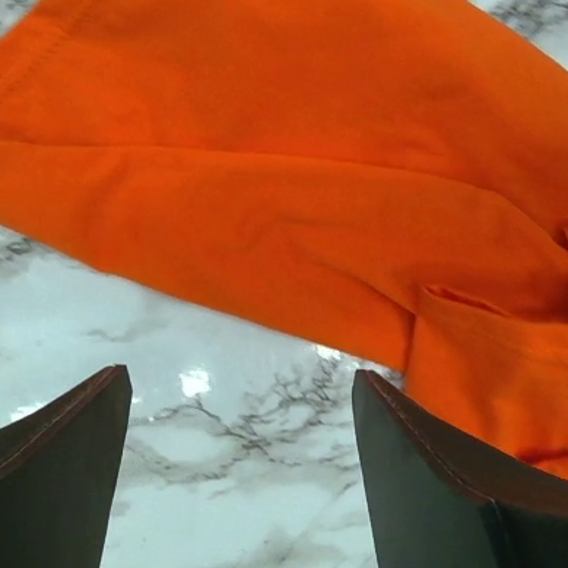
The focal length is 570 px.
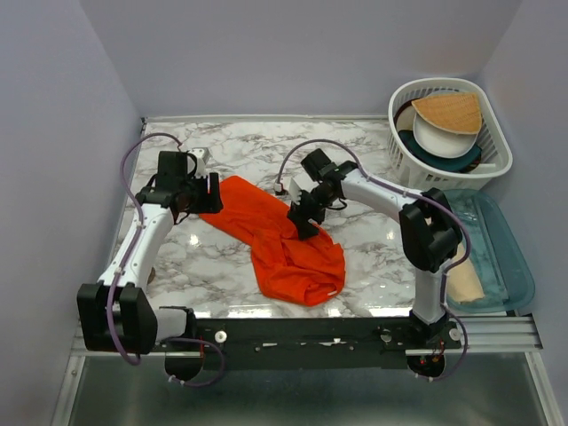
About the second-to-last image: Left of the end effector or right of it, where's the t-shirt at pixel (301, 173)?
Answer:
right
